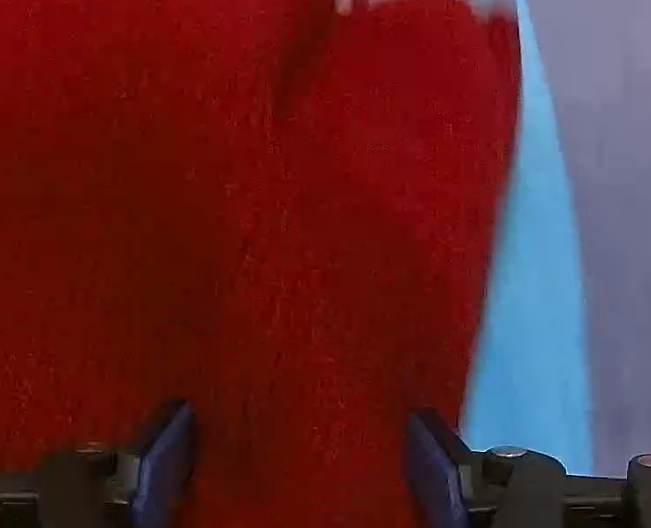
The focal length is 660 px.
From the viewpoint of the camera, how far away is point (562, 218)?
0.267 meters

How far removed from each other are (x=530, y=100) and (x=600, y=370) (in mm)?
153

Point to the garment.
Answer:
(98, 202)

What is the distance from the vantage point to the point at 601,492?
86 millimetres

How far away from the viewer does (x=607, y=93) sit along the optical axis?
1.062 ft

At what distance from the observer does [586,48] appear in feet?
1.162

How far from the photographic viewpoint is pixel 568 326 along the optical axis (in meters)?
0.233

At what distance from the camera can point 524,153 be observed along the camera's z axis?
29.2cm

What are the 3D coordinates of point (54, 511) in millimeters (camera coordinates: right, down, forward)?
(-34, 31, 74)

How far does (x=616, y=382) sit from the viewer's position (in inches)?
8.58

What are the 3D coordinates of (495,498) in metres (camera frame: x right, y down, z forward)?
(0.025, 0.034, 0.090)

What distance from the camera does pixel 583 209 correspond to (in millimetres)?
270

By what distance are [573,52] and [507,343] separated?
8.13 inches
